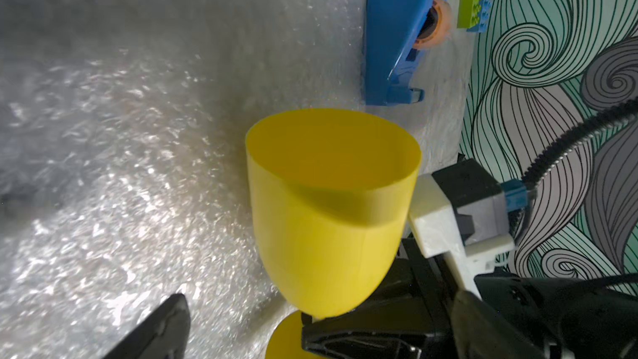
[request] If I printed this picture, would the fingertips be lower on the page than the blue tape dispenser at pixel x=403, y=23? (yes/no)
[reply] Yes
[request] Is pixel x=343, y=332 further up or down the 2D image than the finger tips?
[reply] Down
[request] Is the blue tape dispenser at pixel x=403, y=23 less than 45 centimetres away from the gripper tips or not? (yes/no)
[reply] Yes
